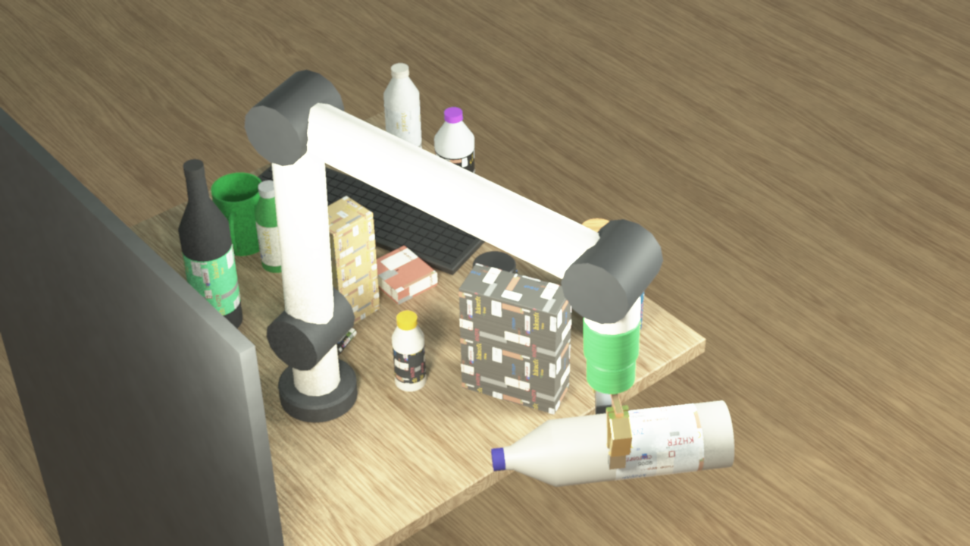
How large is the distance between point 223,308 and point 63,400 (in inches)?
11.94

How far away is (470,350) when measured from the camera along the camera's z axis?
2.257m

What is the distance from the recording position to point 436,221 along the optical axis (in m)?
2.601

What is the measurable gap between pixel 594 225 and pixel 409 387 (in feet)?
1.253

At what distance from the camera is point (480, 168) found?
395.5cm

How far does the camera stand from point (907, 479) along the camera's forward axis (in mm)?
3115

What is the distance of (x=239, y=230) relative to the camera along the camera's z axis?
252.9cm

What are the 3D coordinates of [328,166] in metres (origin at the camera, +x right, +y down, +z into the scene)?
(-0.279, -0.190, 2.755)

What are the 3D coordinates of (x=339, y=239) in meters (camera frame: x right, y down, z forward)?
(-0.218, -0.050, 2.306)

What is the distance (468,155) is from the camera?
2.599 m

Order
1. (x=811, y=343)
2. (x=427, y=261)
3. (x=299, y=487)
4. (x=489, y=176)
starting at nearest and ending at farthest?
(x=299, y=487), (x=427, y=261), (x=811, y=343), (x=489, y=176)

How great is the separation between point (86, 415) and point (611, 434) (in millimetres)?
891

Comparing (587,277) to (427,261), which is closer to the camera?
(587,277)

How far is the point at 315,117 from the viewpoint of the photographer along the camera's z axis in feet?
6.352

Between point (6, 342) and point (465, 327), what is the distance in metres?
0.840

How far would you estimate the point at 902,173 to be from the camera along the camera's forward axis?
12.843 ft

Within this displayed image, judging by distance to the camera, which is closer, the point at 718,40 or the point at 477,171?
the point at 477,171
